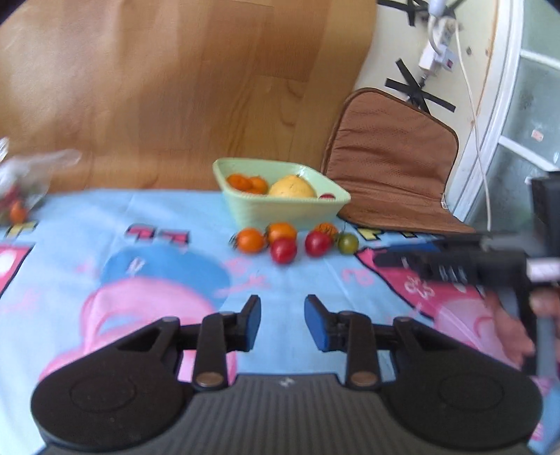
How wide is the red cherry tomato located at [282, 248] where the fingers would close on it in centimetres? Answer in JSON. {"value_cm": 2.7}
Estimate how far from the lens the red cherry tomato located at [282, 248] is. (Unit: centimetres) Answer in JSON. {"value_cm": 26.3}
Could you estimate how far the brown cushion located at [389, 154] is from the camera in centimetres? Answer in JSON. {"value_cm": 48.7}
